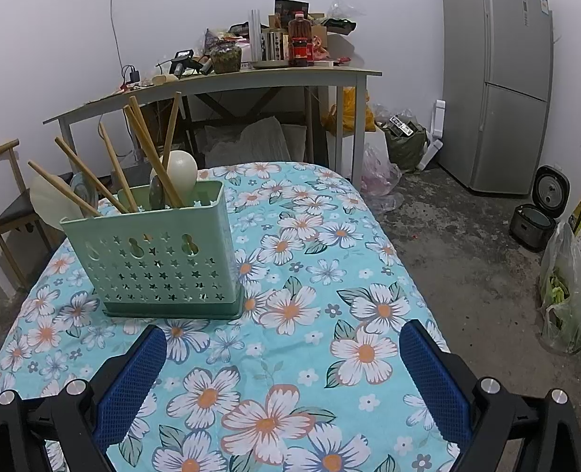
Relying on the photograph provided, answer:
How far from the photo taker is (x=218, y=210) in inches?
9.81

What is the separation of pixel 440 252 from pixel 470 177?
0.82m

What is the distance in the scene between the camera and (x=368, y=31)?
1671 mm

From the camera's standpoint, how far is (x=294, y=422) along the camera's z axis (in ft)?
0.69

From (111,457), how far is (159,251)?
8.24 inches

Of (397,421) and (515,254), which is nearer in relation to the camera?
(397,421)

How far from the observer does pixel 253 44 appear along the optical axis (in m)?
1.10

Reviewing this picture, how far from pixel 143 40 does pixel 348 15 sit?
1.54 meters

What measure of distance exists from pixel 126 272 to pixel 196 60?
1.30 m

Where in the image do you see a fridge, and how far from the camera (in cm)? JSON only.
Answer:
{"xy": [496, 75], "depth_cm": 120.3}

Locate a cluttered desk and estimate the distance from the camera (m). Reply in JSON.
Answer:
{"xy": [236, 80], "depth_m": 0.761}

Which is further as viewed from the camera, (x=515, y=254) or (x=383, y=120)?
(x=383, y=120)

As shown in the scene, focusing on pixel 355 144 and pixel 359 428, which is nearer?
pixel 359 428

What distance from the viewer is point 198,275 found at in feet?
0.93

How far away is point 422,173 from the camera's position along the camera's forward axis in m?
1.94

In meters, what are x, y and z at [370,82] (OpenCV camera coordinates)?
(0.601, -1.143, 1.887)

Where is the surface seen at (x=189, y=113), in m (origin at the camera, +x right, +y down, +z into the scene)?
(-0.731, -0.900, 1.894)

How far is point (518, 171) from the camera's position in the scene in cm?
153.8

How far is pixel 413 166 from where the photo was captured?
6.214 ft
